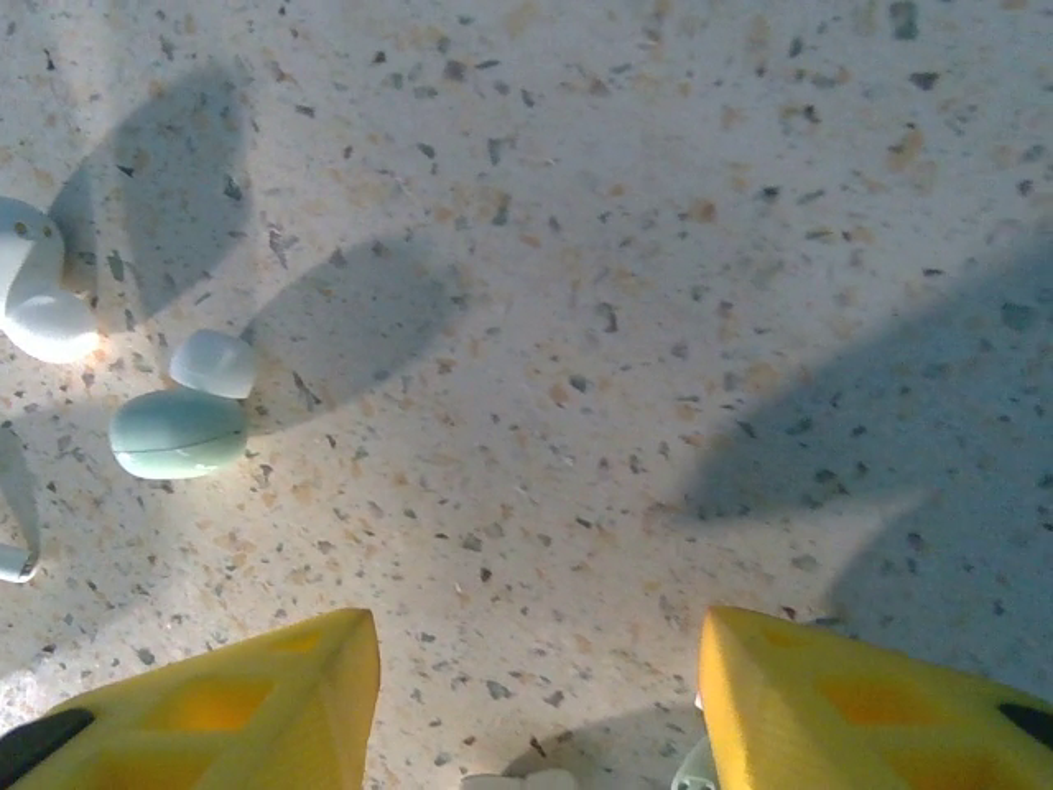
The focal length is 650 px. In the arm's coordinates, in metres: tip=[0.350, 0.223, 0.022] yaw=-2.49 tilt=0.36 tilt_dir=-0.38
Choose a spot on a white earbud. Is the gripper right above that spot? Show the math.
White earbud: pixel (45, 320)
Going straight down, the gripper lands at: (551, 605)
Error right in the image ≈ -0.081 m
Error up in the image ≈ 0.047 m
Image right, in the arm's axes = (cos(yaw), sin(yaw)) = (cos(-2.49), sin(-2.49)) = (-0.795, -0.606)
Image up, in the arm's axes = (-sin(yaw), cos(yaw)) = (0.606, -0.795)
Move = error right × image right + error up × image up = -0.081 × (-0.795, -0.606) + 0.047 × (0.606, -0.795) = (0.093, 0.012) m
New position = tip + move = (0.350, 0.223) + (0.093, 0.012) = (0.443, 0.235) m
Distance to move = √(0.093² + 0.012²) = 0.094 m
Lined up (within 0.02 m)? 0.094 ≥ 0.02, so no
